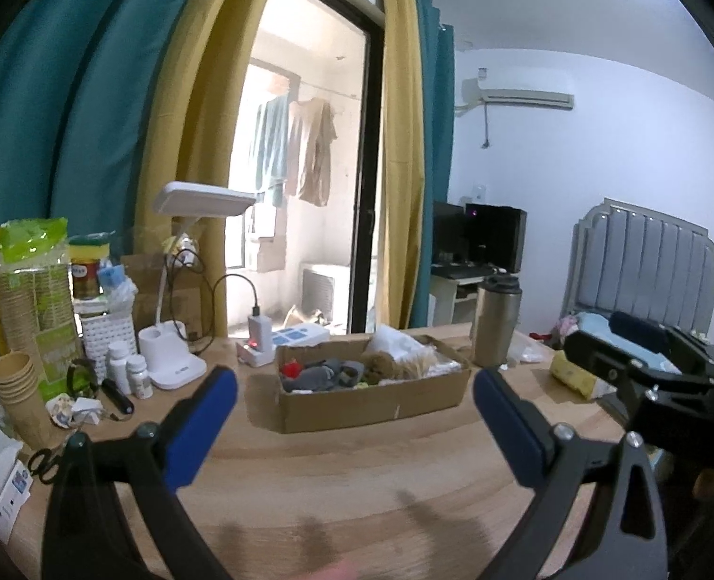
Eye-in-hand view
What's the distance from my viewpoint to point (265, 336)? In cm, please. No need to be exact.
About 48 cm.
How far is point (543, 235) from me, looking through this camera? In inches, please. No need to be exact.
About 72 in.
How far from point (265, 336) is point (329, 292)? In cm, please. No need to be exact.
About 207 cm.
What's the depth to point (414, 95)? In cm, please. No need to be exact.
About 104 cm.
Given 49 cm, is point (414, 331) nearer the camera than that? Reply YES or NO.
NO.
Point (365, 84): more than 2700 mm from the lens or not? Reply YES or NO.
NO.
